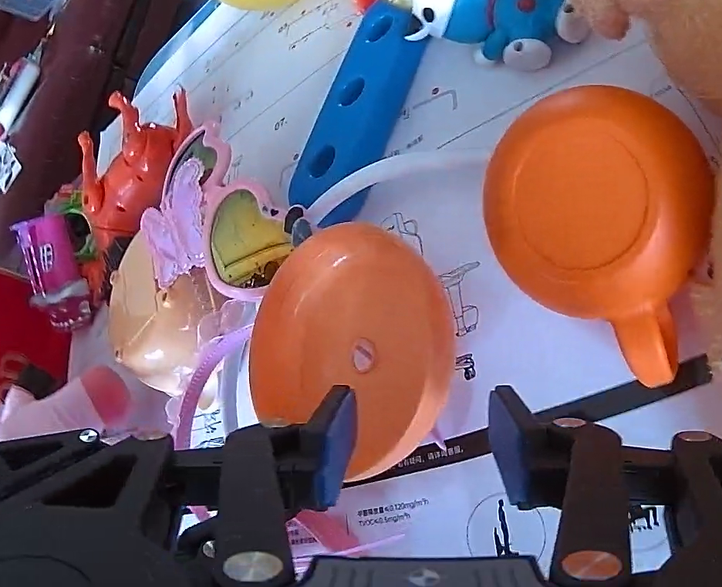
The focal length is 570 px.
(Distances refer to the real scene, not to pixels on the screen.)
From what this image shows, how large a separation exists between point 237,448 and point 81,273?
418 mm

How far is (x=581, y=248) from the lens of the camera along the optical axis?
13.9 cm

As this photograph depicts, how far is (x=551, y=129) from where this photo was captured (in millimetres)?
143

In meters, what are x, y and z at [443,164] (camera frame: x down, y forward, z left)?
(-0.055, 0.241, -0.035)

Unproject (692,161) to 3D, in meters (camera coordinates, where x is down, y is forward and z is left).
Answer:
(-0.034, 0.131, -0.086)

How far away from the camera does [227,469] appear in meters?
0.08

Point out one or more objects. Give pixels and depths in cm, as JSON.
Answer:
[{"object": "upturned orange pot", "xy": [593, 217], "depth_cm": 13.7}]

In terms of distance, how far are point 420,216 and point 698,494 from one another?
7.64 inches

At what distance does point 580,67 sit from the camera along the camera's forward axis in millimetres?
213

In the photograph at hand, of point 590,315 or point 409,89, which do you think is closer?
point 590,315

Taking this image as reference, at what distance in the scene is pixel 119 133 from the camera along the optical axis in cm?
55.9

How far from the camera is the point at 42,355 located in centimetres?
50.2

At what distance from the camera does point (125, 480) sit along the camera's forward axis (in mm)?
85

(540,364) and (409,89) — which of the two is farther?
(409,89)

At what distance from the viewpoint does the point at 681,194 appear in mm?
128

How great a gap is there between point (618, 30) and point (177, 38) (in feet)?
1.70

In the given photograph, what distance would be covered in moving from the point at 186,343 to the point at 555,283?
0.644 ft

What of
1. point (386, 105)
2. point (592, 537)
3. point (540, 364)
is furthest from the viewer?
point (386, 105)
